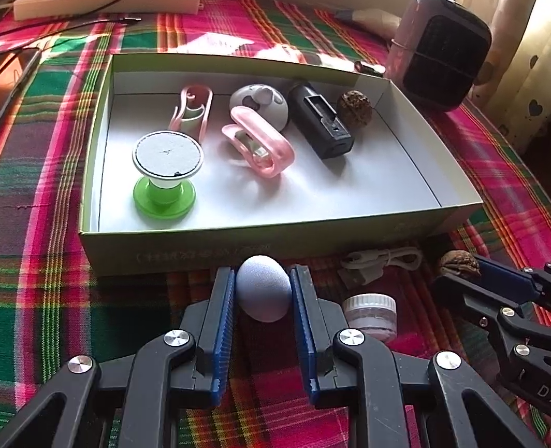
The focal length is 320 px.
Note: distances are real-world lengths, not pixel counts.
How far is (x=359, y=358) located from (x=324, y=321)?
0.018 metres

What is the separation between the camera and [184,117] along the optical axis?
19.1 cm

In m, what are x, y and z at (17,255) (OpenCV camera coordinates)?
(-0.126, 0.019, 0.120)

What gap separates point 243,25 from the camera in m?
0.340

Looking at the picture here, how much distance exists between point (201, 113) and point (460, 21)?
0.933ft

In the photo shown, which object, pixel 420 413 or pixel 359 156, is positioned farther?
pixel 359 156

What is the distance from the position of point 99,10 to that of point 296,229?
367 mm

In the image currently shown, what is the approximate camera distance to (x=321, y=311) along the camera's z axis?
0.093 meters

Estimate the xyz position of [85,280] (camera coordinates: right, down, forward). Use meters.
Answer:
(-0.086, 0.028, 0.126)

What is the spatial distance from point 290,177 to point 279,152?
0.023 metres

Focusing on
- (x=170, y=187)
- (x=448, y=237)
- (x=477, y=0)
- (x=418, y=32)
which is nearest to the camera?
(x=170, y=187)

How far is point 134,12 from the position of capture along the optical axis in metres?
0.297

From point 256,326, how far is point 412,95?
0.305m

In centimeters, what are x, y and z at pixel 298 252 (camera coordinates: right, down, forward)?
(1.1, 1.4, 15.7)

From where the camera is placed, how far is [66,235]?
135 millimetres

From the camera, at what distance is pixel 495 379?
15.3cm

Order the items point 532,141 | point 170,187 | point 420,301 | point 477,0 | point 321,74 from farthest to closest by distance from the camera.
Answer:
1. point 532,141
2. point 477,0
3. point 321,74
4. point 420,301
5. point 170,187

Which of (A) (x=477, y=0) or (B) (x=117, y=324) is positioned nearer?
(B) (x=117, y=324)

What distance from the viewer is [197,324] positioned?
0.086 m

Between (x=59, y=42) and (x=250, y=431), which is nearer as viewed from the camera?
(x=250, y=431)

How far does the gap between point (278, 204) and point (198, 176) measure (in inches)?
1.94

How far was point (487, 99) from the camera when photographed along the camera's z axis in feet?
1.480

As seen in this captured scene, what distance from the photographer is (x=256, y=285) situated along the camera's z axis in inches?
4.38
